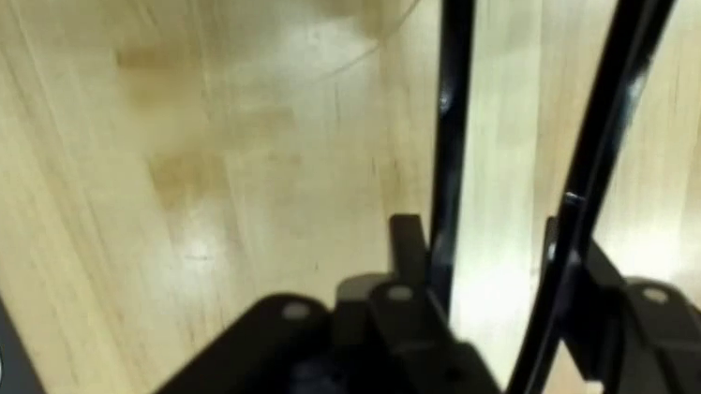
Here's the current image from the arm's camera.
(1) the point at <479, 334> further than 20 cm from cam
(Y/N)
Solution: Y.
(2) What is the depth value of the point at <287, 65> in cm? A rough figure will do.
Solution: 21
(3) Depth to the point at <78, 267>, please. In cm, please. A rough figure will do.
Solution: 26
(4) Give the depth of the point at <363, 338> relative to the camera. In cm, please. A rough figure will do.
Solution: 12
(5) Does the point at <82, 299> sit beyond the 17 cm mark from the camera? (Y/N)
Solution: Y.
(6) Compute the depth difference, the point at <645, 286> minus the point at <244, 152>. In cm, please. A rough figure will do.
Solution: -10
